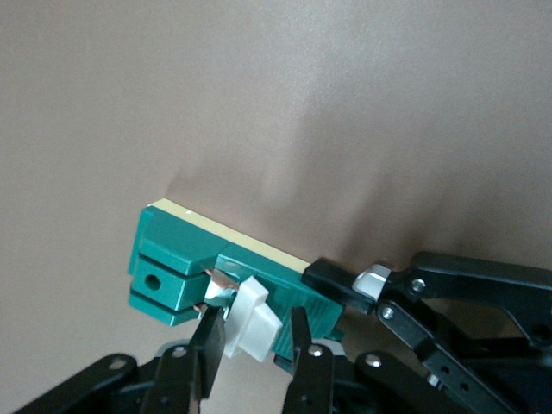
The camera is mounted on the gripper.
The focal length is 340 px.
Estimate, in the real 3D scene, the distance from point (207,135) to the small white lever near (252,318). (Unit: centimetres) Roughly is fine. 10 centimetres
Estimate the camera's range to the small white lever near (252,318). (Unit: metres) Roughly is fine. 0.16 metres
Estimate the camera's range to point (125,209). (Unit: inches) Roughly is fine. 8 inches
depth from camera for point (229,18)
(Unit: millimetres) 166 millimetres
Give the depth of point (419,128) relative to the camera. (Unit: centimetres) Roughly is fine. 16 centimetres
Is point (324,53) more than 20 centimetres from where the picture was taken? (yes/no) no
